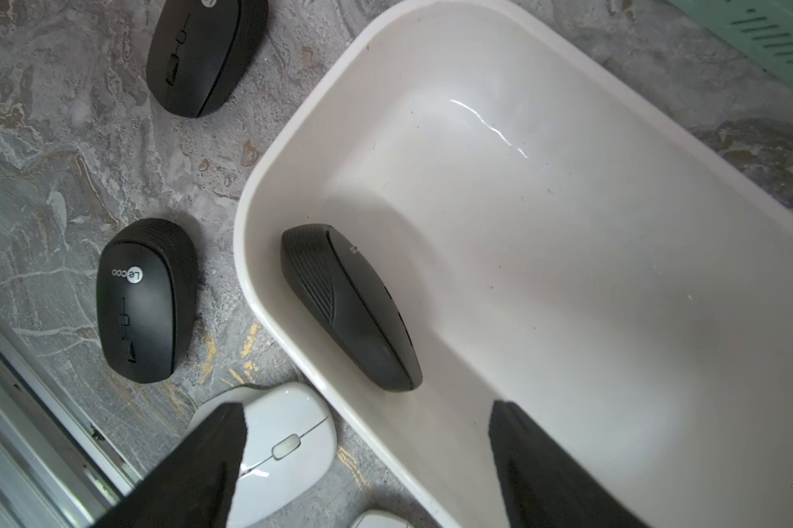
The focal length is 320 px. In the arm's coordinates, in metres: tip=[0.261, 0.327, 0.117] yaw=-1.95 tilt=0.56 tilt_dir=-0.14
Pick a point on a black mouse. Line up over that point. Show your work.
Black mouse: at (351, 310)
Spot straight below the gripper: (389, 366)
Gap right in the picture ≈ -0.016 m
Gap up in the picture ≈ 0.024 m
Picture right, in the arm's axes = (cos(yaw), sin(yaw)) = (cos(-1.95), sin(-1.95)) = (-0.370, -0.929)
Picture up, in the arm's axes = (-sin(yaw), cos(yaw)) = (0.929, -0.370)
Move = gap right × picture right + gap up × picture up = -0.016 × (-0.370, -0.929) + 0.024 × (0.929, -0.370) = (0.028, 0.006) m
Goal = tip + move = (0.261, 0.327) + (0.028, 0.006) = (0.289, 0.333) m
Distance to move = √(0.028² + 0.006²) = 0.029 m
Lined up before the move (within 0.02 m)? 0.029 ≥ 0.02, so no
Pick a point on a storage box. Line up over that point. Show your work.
Storage box: at (244, 249)
Spot straight below the gripper: (389, 366)
Gap right in the picture ≈ -0.065 m
Gap up in the picture ≈ 0.049 m
Picture right, in the arm's axes = (cos(yaw), sin(yaw)) = (cos(-1.95), sin(-1.95)) = (-0.370, -0.929)
Picture up, in the arm's axes = (-sin(yaw), cos(yaw)) = (0.929, -0.370)
Move = gap right × picture right + gap up × picture up = -0.065 × (-0.370, -0.929) + 0.049 × (0.929, -0.370) = (0.070, 0.042) m
Goal = tip + move = (0.261, 0.327) + (0.070, 0.042) = (0.331, 0.369) m
Distance to move = √(0.070² + 0.042²) = 0.082 m
Lined up before the move (within 0.02 m)? 0.082 ≥ 0.02, so no
